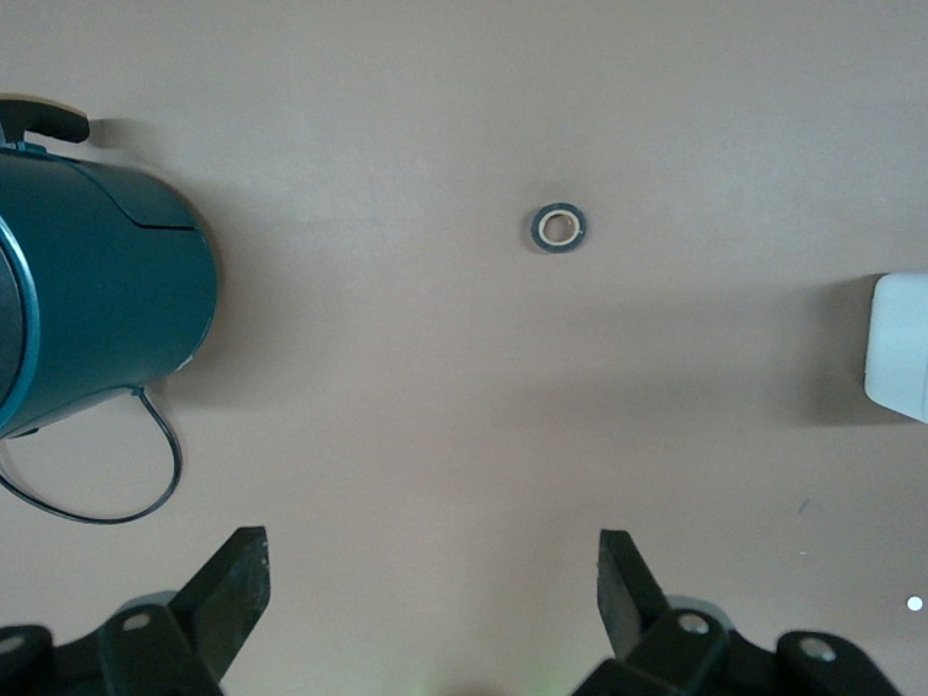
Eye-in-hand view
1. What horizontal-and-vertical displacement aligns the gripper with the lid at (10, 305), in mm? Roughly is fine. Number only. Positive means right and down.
[-279, -76]
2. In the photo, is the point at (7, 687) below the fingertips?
yes
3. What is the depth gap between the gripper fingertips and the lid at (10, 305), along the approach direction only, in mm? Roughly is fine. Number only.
194
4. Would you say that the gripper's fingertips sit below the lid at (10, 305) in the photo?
yes
